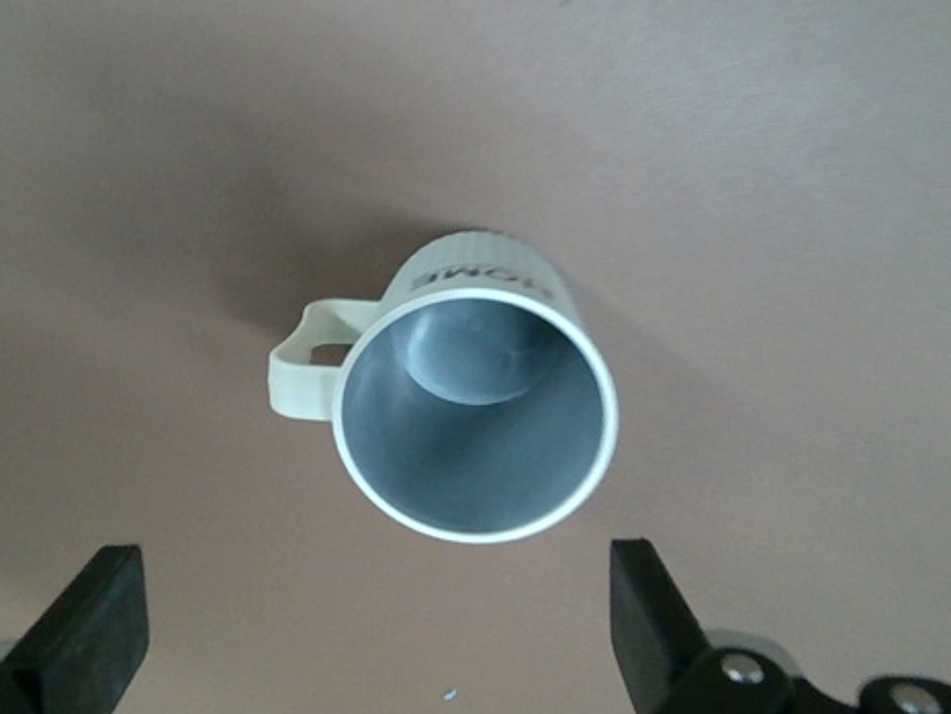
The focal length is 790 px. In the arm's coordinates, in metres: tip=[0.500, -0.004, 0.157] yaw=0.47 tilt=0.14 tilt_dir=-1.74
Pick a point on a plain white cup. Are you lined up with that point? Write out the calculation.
Plain white cup: pixel (471, 404)
Going straight down, the gripper lands at: (432, 334)
Offset right in the picture ≈ 0.015 m
Offset up in the picture ≈ -0.028 m
Picture right, in the arm's axes = (cos(yaw), sin(yaw)) = (cos(0.47), sin(0.47)) = (0.892, 0.453)
Picture up, in the arm's axes = (-sin(yaw), cos(yaw)) = (-0.453, 0.892)
Move = offset right · picture right + offset up · picture up = 0.015 · (0.892, 0.453) + (-0.028) · (-0.453, 0.892) = (0.026, -0.018) m
Target = tip + move = (0.500, -0.004) + (0.026, -0.018) = (0.526, -0.022) m
Distance to move = √(0.026² + (-0.018)²) = 0.032 m
Lined up (within 0.02 m)? 0.032 ≥ 0.02, so no
